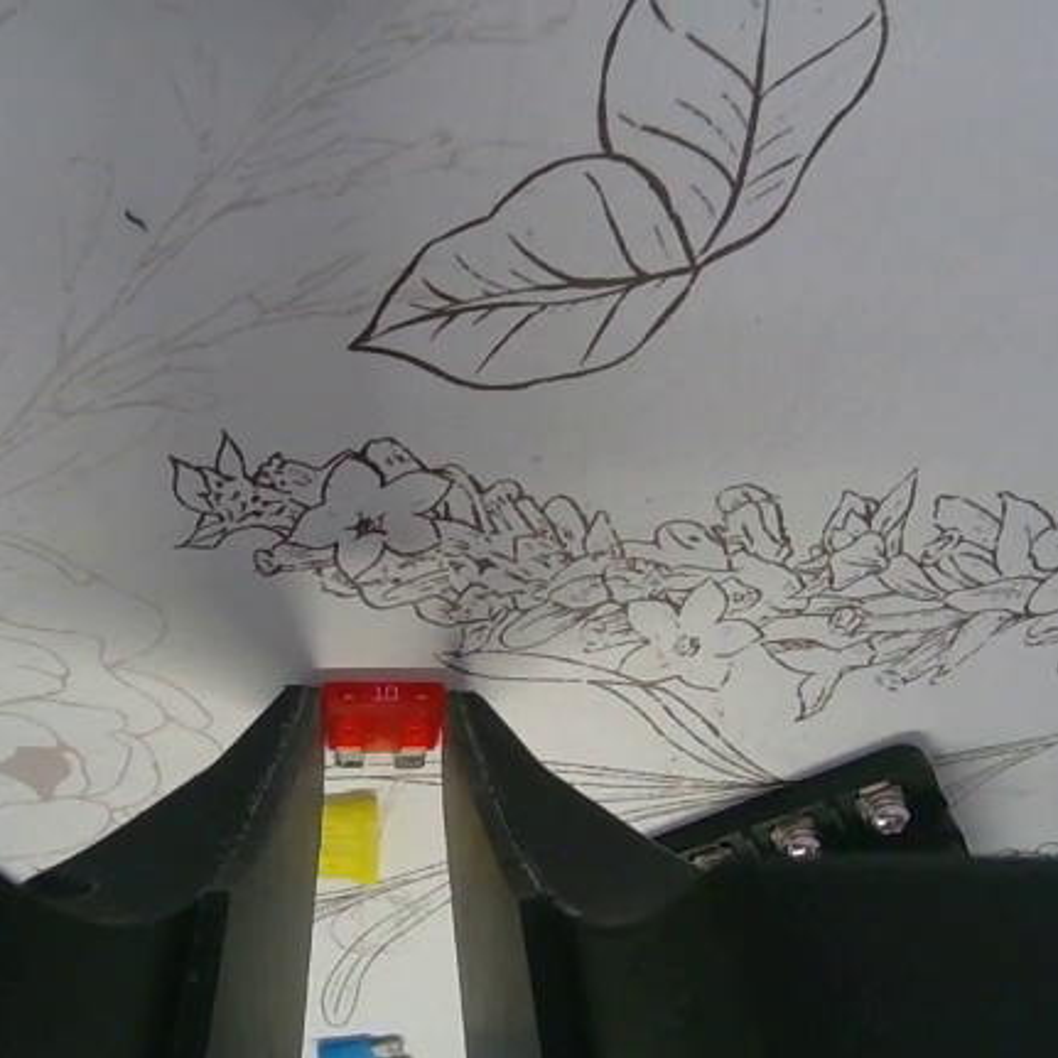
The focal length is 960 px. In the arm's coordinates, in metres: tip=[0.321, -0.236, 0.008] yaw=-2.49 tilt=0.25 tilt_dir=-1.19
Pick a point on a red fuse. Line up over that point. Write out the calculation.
Red fuse: at (393, 718)
Going straight down, the gripper lands at: (351, 708)
Error right in the picture ≈ 0.007 m
Error up in the picture ≈ -0.003 m
Picture right, in the arm's axes = (cos(yaw), sin(yaw)) = (cos(-2.49), sin(-2.49)) = (-0.795, -0.606)
Picture up, in the arm's axes = (-sin(yaw), cos(yaw)) = (0.606, -0.795)
Move = error right × picture right + error up × picture up = 0.007 × (-0.795, -0.606) + (-0.003) × (0.606, -0.795) = (-0.007, -0.002) m
Target = tip + move = (0.321, -0.236) + (-0.007, -0.002) = (0.314, -0.238) m
Distance to move = √((-0.007)² + (-0.002)²) = 0.007 m
Already lined up (within 0.02 m)? 0.007 < 0.02, so yes
